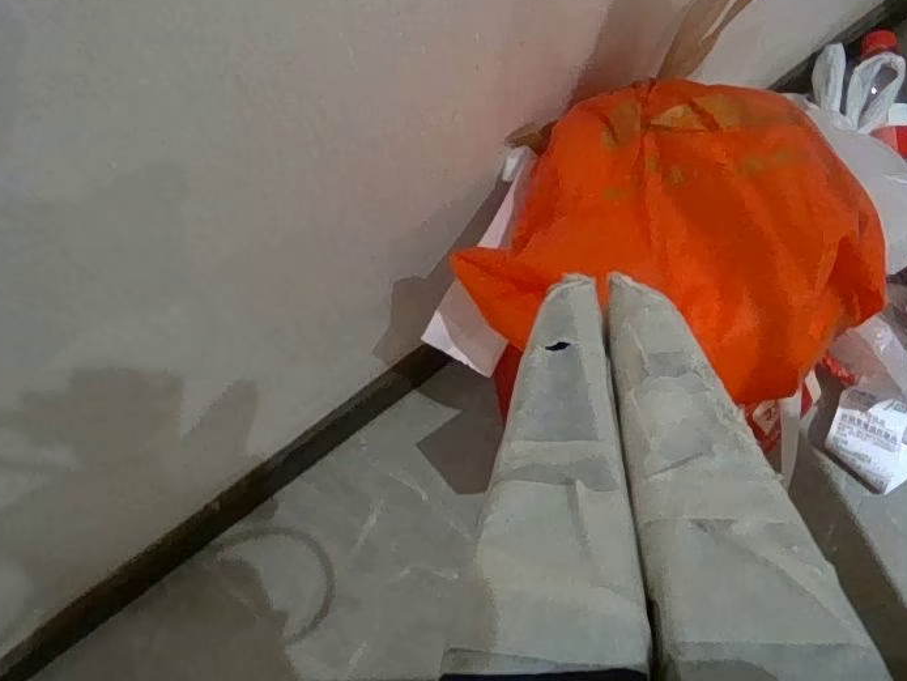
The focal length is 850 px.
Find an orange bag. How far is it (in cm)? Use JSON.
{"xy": [722, 194], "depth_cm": 45.7}
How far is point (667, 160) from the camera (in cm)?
46.7
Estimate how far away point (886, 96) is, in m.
0.752
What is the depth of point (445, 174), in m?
0.512
